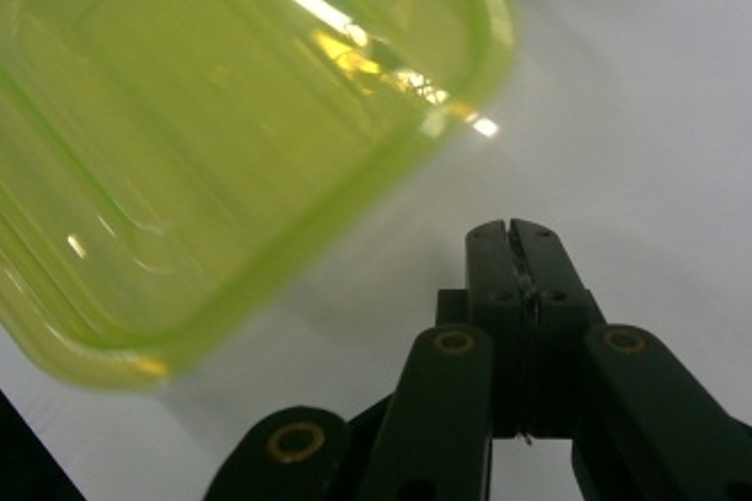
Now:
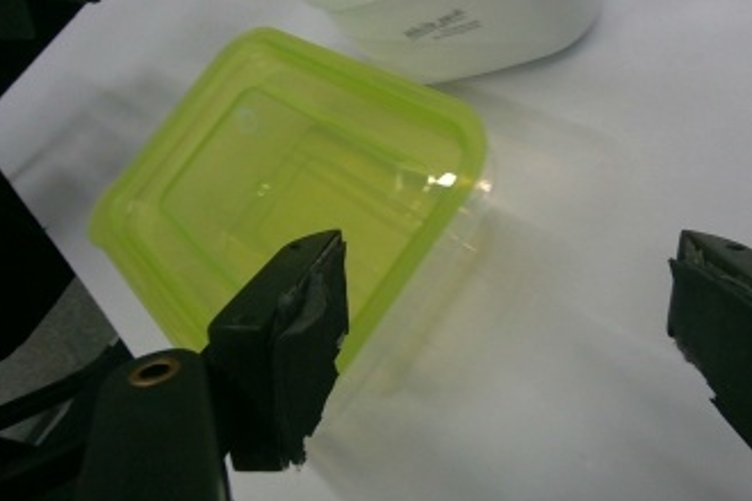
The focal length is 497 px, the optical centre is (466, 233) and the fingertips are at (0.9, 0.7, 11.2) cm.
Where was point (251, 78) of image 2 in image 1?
out of view
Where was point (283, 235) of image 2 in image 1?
[134, 51]
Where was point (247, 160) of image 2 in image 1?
out of view
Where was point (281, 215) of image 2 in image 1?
[127, 9]
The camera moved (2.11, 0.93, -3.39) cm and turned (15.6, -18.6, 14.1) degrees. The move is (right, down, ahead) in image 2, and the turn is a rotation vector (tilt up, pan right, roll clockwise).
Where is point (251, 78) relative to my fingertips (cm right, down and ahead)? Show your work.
Same point in image 1: out of view, so can't triangulate
Depth ≈ 20.8 cm
Right of the camera = (x − centre x) × depth ÷ focal length = (251 − 466) × 20.8 ÷ 497 = -9.0 cm
Down from the camera = (y − centre y) × depth ÷ focal length = (78 − 233) × 20.8 ÷ 497 = -6.5 cm
From the fingertips = (right, down, depth) − fingertips = (-9.0, -6.5, 20.8) − (0.9, 0.7, 11.2) = (-9.9, -7.2, 9.6) cm
Between the fingers? no
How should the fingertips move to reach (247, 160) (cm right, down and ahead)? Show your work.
Same point in image 1: out of view, so can't triangulate
Depth ≈ 21.1 cm
Right of the camera = (x − centre x) × depth ÷ focal length = (247 − 466) × 21.1 ÷ 497 = -9.3 cm
Down from the camera = (y − centre y) × depth ÷ focal length = (160 − 233) × 21.1 ÷ 497 = -3.1 cm
From the fingertips = (right, down, depth) − fingertips = (-9.3, -3.1, 21.1) − (0.9, 0.7, 11.2) = (-10.2, -3.8, 9.9) cm
Between the fingers? no
